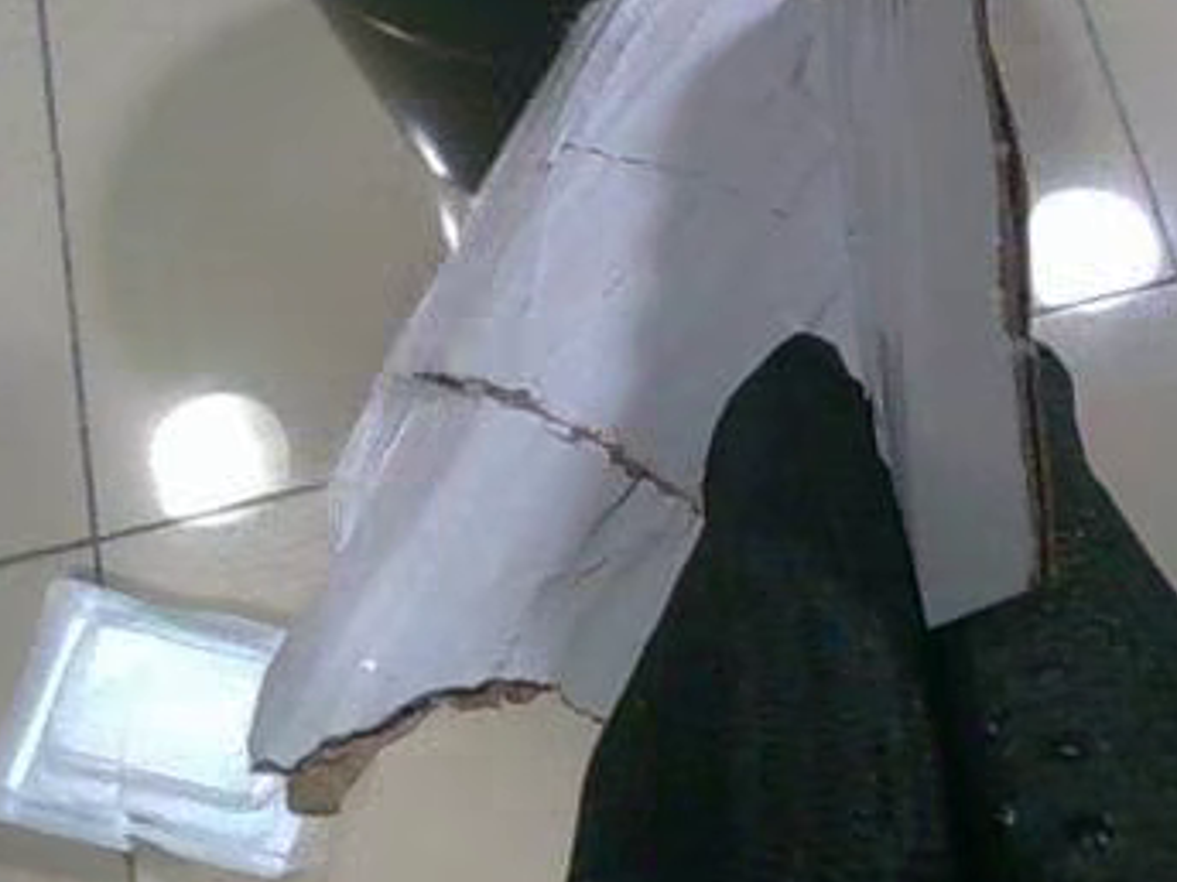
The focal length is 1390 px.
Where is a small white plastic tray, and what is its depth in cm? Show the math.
Pixel: (131, 712)
Endpoints: (138, 849), (199, 611)
Size in pixels = sqrt((199 - 138)**2 + (849 - 611)**2) = 246 px
Real size ~ 10.5 cm
Depth = focal length * real size / size in pixels = 1390 * 10.5 / 246 = 59.3 cm
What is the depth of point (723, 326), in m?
0.160
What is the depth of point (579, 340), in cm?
16.1
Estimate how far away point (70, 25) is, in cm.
73.8
